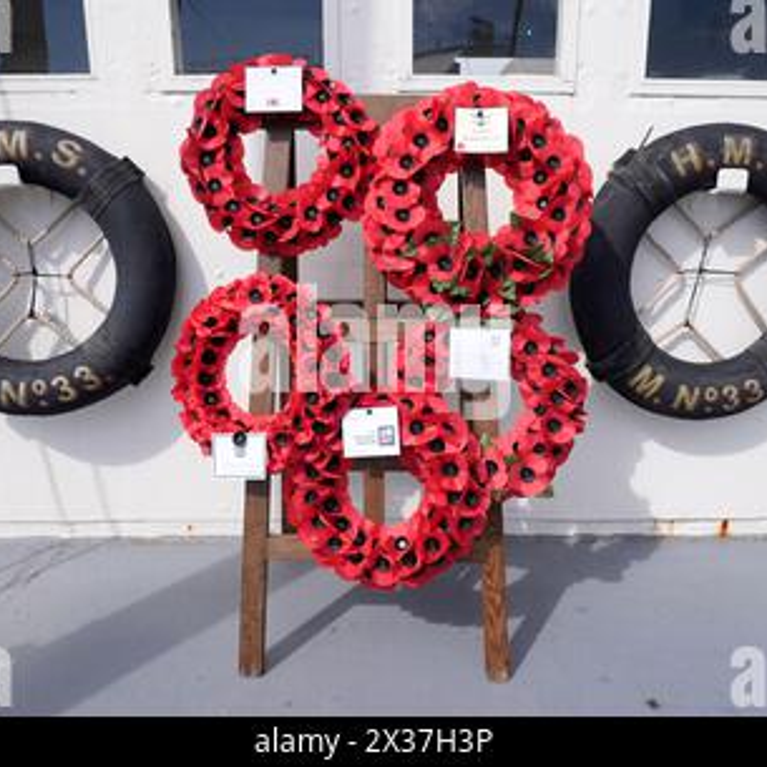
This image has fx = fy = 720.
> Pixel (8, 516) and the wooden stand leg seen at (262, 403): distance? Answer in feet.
3.6
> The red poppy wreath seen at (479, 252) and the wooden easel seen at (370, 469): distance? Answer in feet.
1.7
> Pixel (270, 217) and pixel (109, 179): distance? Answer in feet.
2.0
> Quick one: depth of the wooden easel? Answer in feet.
5.1
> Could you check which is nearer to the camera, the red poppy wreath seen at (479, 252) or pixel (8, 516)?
red poppy wreath seen at (479, 252)
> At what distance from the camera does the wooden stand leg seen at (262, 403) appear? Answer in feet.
5.1
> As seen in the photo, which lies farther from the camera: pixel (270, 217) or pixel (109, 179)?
pixel (109, 179)
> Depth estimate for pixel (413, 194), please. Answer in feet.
4.7
